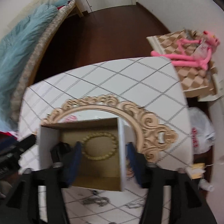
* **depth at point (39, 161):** 172 mm.
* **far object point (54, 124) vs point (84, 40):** Point (84, 40).
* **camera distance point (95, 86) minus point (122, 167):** 132 mm.
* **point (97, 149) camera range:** 226 mm.
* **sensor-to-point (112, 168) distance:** 208 mm.
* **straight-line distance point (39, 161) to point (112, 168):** 163 mm.
